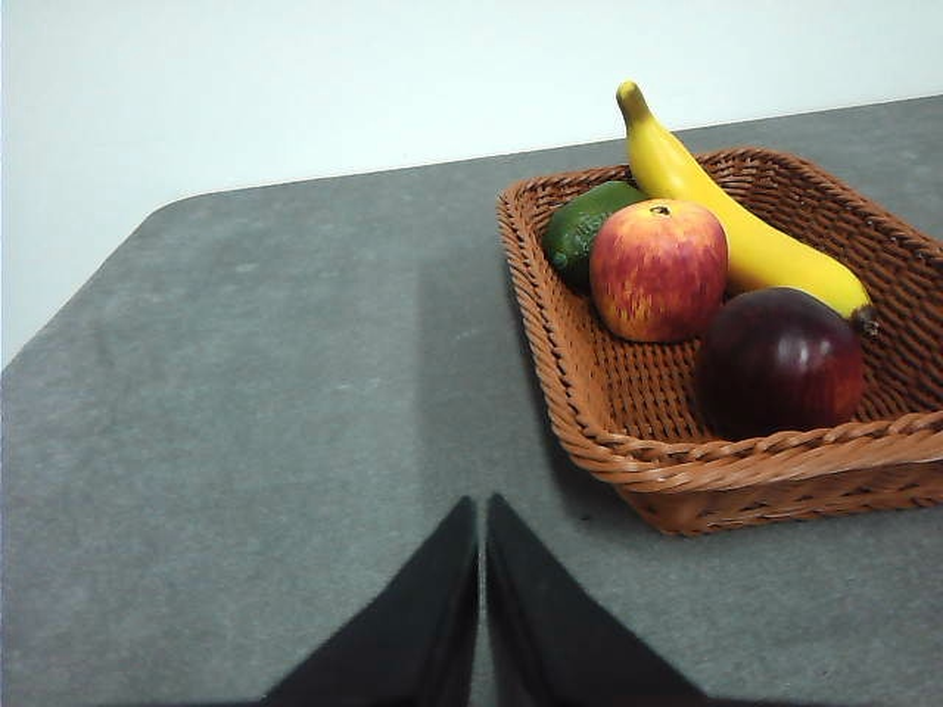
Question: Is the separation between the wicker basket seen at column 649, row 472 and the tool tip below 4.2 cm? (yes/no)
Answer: No

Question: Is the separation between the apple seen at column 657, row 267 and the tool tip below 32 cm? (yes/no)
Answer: Yes

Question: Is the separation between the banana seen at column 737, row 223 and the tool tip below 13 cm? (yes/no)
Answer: No

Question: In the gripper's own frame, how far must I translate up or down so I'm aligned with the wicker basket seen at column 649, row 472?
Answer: 3.7 cm down

